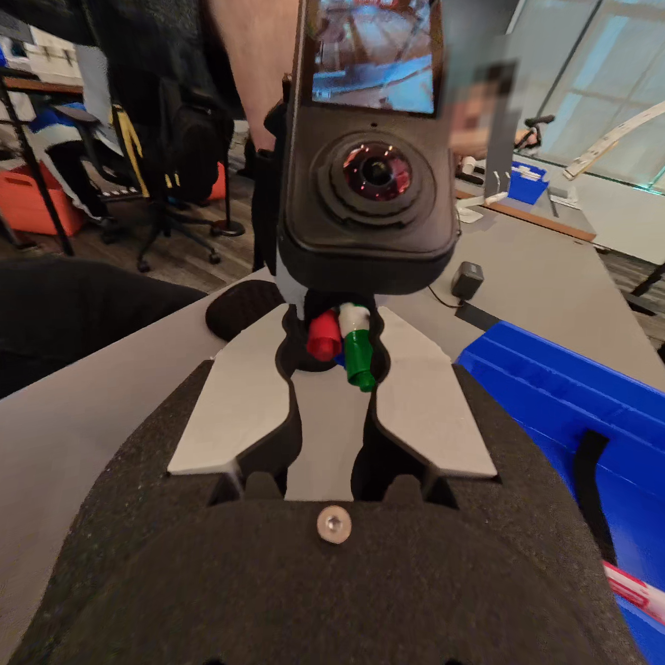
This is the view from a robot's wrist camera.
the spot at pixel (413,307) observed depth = 55.3 cm
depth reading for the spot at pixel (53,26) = 16.6 cm
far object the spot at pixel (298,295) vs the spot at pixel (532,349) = the spot at pixel (532,349)
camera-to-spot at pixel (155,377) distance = 28.0 cm
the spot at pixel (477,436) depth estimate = 6.9 cm
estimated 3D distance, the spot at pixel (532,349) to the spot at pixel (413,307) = 27.4 cm
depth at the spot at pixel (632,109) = 313.6 cm
